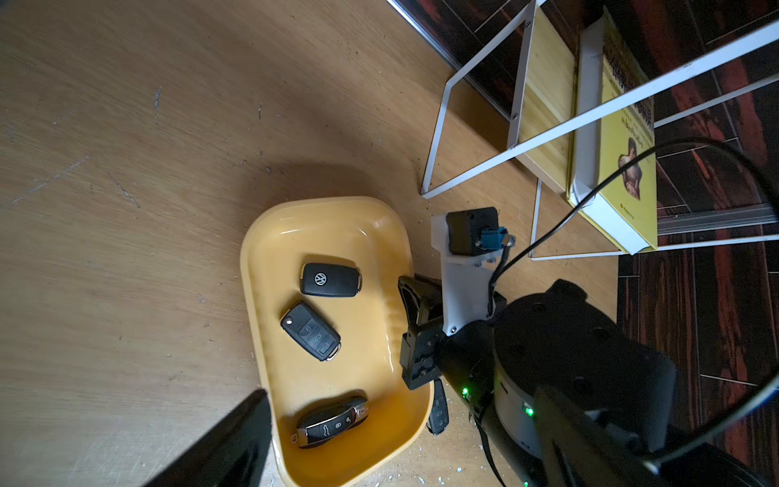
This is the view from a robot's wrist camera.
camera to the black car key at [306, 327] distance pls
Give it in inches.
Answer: 11.2 inches
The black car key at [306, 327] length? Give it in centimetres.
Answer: 6.8 centimetres
